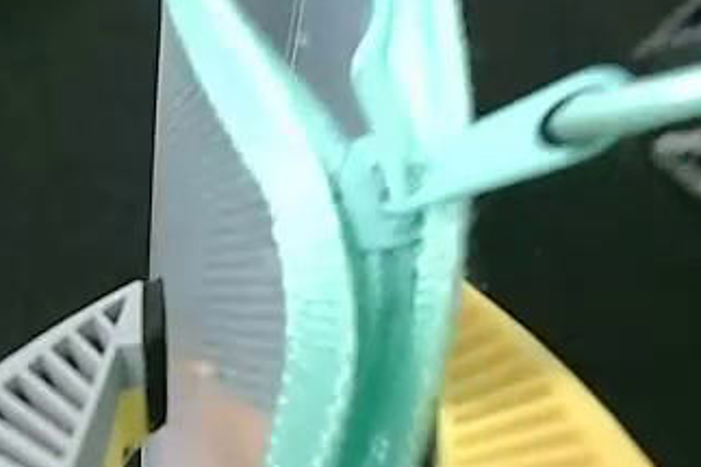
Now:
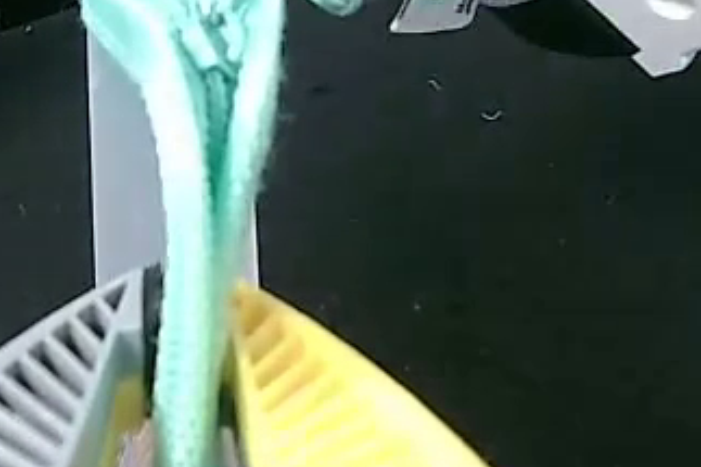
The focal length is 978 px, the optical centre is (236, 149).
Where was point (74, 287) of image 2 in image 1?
out of view
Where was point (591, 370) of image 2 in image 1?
hidden
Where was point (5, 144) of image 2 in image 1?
out of view
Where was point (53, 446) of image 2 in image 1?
on the gripper
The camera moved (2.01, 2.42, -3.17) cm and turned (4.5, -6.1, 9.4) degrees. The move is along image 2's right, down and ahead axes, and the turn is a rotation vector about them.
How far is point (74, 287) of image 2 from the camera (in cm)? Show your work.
In image 1: out of view, so can't triangulate
Depth ≈ 42.3 cm
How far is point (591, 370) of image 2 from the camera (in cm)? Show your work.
In image 1: hidden, so can't triangulate
Depth ≈ 32.6 cm
